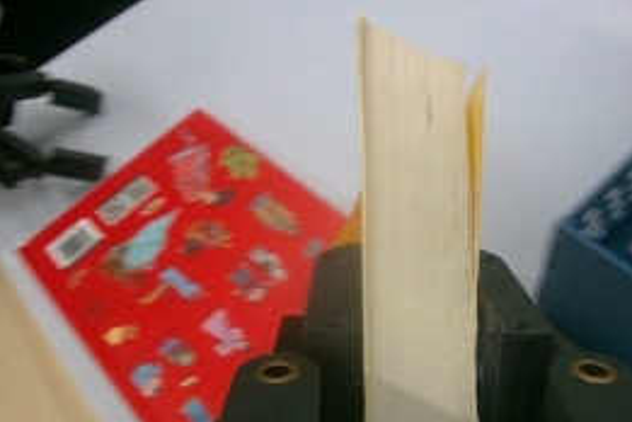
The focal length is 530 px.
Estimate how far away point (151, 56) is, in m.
0.493
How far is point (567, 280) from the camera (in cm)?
25.2
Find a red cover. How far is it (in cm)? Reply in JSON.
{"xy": [173, 263], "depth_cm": 35.3}
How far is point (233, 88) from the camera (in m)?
0.448
